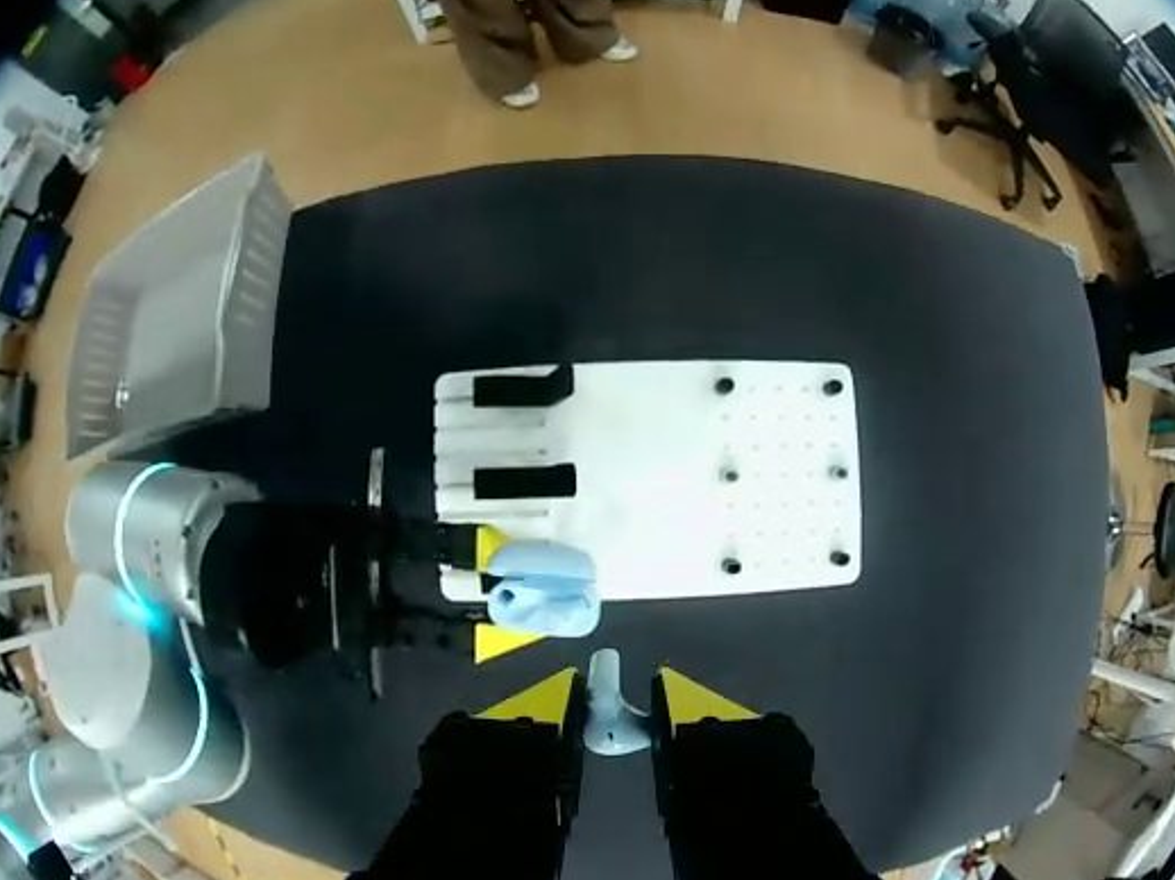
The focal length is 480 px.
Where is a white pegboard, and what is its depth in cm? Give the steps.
Location: (706, 481)
Edge pixels: (645, 365), (650, 598)
Size in pixels = sqrt((650 - 645)^2 + (598 - 365)^2) = 233 px
True size: about 15.7 cm
Depth = focal length * true size / size in pixels = 480 * 15.7 / 233 = 32.3 cm
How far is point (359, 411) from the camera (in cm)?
31.5
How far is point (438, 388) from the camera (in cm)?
31.1
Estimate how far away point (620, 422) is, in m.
0.315
